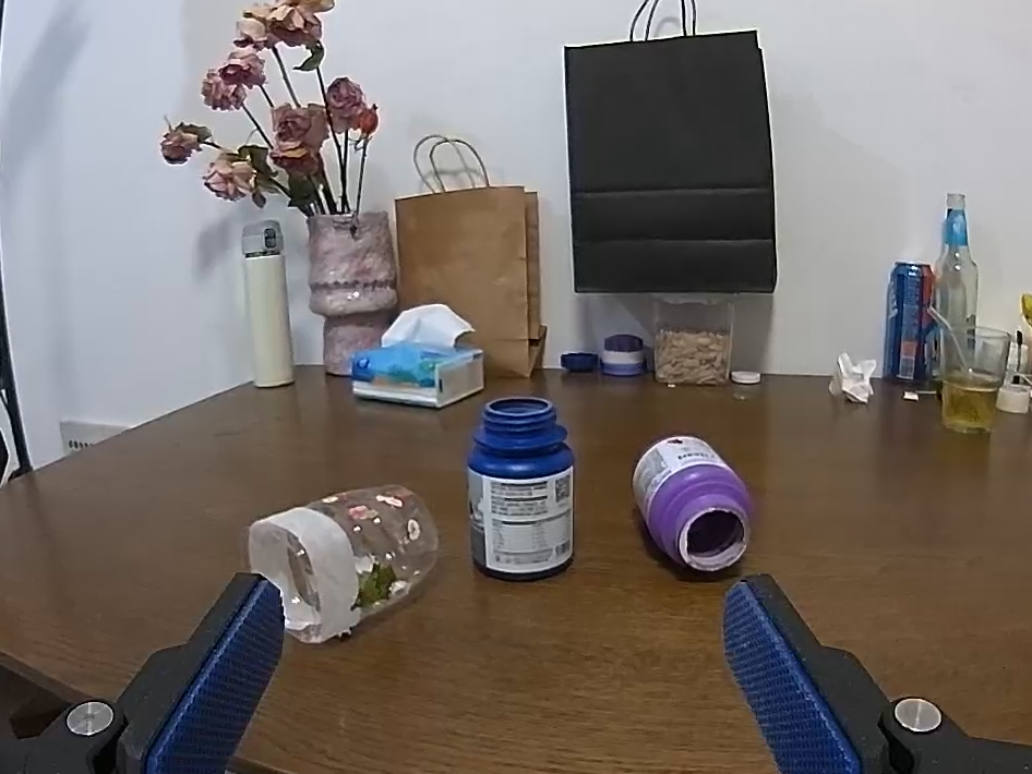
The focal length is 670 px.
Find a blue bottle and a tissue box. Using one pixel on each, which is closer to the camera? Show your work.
Blue bottle: at (523, 461), depth: about 36.8 cm
Tissue box: at (432, 377), depth: about 75.6 cm
Compare the depths: 36.8 < 75.6
Answer: blue bottle
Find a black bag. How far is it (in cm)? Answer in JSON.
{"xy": [668, 121], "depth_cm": 73.5}
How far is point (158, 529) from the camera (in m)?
0.46
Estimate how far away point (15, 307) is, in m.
1.38
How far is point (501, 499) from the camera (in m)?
0.37
